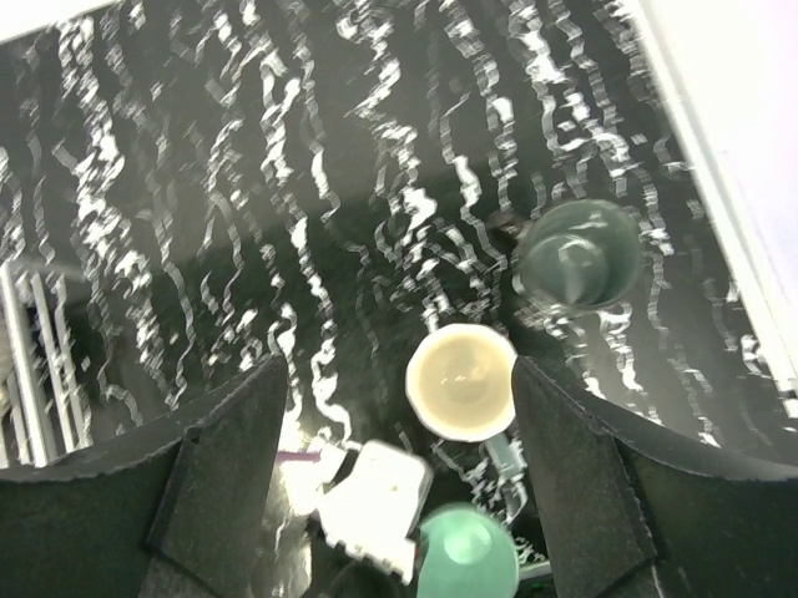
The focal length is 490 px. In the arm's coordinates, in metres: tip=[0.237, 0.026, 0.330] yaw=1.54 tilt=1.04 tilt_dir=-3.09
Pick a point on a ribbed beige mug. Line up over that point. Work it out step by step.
Ribbed beige mug: pixel (458, 389)
Going straight down, the gripper lands at: (444, 378)
Offset right in the image ~ 0.009 m
Offset up in the image ~ -0.008 m
Image right, in the arm's axes = (cos(yaw), sin(yaw)) = (cos(1.54), sin(1.54)) = (0.031, 1.000)
Image up, in the arm's axes = (-sin(yaw), cos(yaw)) = (-1.000, 0.031)
Move = offset right * image right + offset up * image up = 0.009 * (0.031, 1.000) + (-0.008) * (-1.000, 0.031) = (0.008, 0.009) m
Goal = tip + move = (0.237, 0.026) + (0.008, 0.009) = (0.245, 0.035) m
Length of the move = sqrt(0.008**2 + 0.009**2) = 0.012 m
Lined up already (within 0.02 m)? 0.012 < 0.02, so yes
